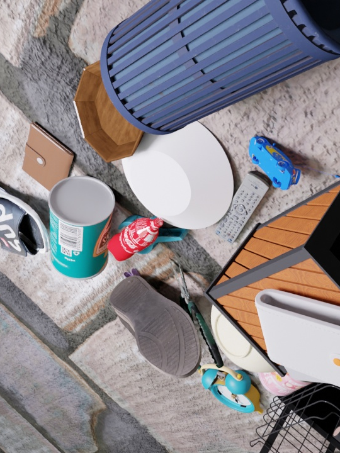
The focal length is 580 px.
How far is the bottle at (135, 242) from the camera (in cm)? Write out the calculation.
Edges: (111, 254), (162, 219)
True size across the view: about 9.0 cm
Size in the image = sqrt((162 - 111)^2 + (254 - 219)^2) = 62 px
Depth = focal length * true size / size in the image = 580 * 9.0 / 62 = 84.2 cm
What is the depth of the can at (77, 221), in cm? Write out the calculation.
Edges: (81, 176), (81, 279)
True size across the view: about 16.4 cm
Size in the image = 279 - 176 = 103 px
Depth = focal length * true size / size in the image = 580 * 16.4 / 103 = 92.3 cm
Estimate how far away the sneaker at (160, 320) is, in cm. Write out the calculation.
Edges: (129, 275), (190, 375)
True size across the view: about 18.7 cm
Size in the image = sqrt((190 - 129)^2 + (375 - 275)^2) = 117 px
Depth = focal length * true size / size in the image = 580 * 18.7 / 117 = 92.7 cm
